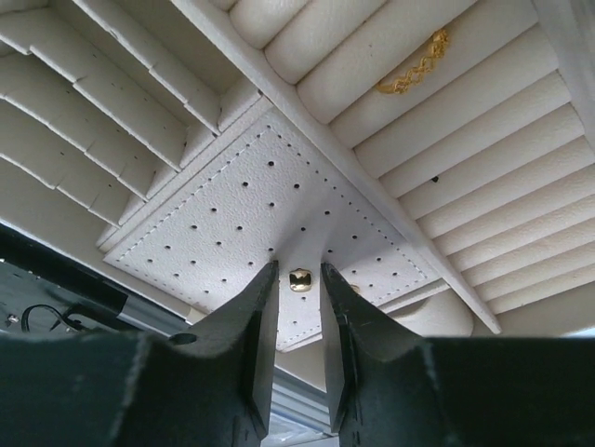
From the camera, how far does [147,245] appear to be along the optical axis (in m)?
0.140

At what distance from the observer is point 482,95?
0.336ft

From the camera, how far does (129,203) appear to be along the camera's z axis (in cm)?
13.9

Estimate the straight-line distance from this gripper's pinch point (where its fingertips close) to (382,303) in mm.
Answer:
45

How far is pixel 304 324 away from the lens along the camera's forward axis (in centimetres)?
17.9

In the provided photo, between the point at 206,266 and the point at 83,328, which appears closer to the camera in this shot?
the point at 206,266

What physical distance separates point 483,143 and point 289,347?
0.137m

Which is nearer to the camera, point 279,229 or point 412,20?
point 412,20

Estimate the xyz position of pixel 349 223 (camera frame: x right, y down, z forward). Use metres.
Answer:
(0.017, -0.001, 0.134)

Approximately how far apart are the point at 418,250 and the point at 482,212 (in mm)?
27

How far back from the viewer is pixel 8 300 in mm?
319

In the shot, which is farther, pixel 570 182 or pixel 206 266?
pixel 206 266

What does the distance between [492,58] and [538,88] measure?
17mm

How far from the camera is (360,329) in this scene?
3.10 inches

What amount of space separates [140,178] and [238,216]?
3.7 centimetres

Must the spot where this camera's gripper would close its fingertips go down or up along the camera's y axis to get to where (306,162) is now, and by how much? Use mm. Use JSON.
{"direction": "up", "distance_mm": 37}

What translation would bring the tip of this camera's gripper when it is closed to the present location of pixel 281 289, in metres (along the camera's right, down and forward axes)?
(-0.008, 0.011, 0.011)

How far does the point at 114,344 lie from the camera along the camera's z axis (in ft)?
0.110

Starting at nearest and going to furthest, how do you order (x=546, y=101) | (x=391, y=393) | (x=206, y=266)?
(x=391, y=393) < (x=546, y=101) < (x=206, y=266)

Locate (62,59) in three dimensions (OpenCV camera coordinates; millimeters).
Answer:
(-65, -45, 97)

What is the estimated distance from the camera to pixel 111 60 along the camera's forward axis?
125 mm

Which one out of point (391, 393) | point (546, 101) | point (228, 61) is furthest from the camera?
point (228, 61)

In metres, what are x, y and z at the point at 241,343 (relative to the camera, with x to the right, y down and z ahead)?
(-0.011, 0.022, 0.068)

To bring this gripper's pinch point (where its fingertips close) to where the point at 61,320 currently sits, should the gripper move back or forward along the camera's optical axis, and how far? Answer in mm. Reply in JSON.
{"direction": "forward", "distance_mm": 188}

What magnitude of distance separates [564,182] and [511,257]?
0.131 ft

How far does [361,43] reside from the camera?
0.312 feet

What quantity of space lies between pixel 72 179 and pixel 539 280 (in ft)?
0.638
